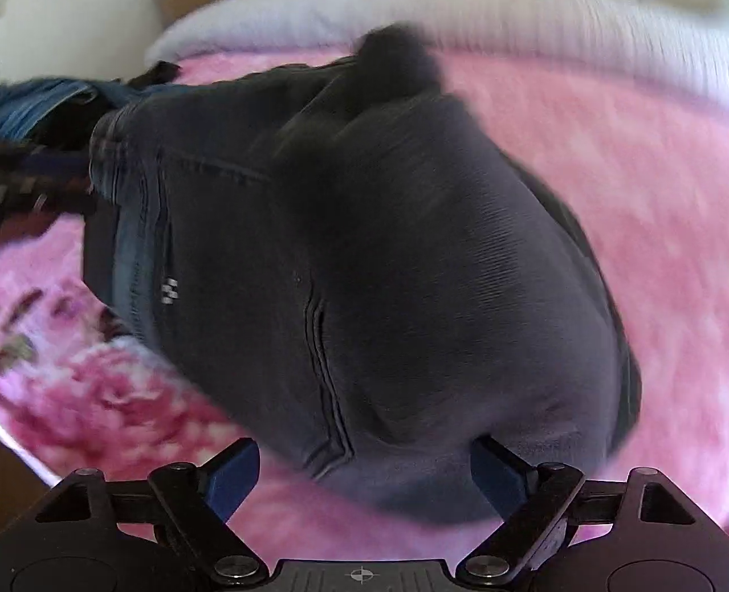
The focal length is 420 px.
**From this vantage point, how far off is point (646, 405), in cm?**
Close to 21.6 cm.

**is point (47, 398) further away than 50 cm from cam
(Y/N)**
N

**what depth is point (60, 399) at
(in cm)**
Close to 26.5 cm.

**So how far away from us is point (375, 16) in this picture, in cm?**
Roughly 64.1 cm from the viewpoint.

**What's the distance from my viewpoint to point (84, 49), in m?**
It's about 1.346 m away.

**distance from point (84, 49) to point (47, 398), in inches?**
Best guess: 75.8 in.

